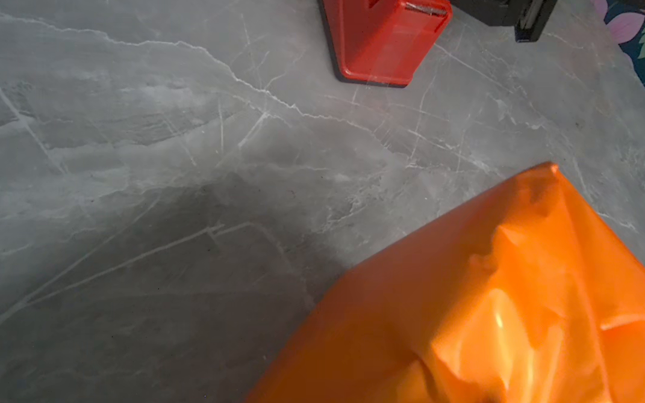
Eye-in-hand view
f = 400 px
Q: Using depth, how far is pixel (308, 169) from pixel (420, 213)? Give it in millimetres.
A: 79
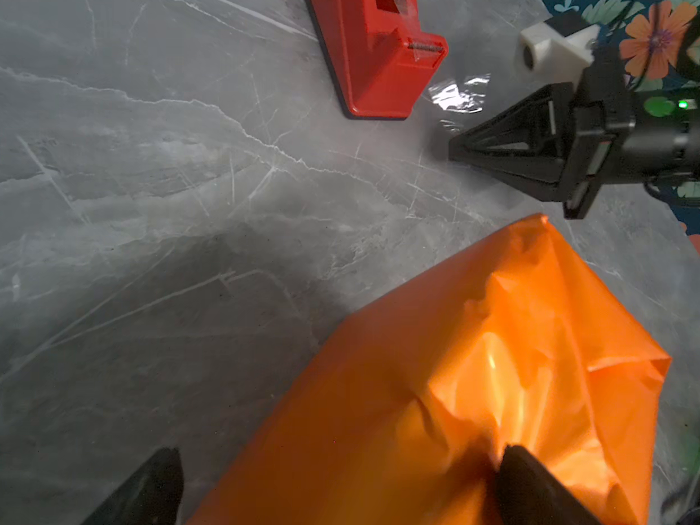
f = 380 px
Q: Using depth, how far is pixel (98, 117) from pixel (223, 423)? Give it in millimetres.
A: 161
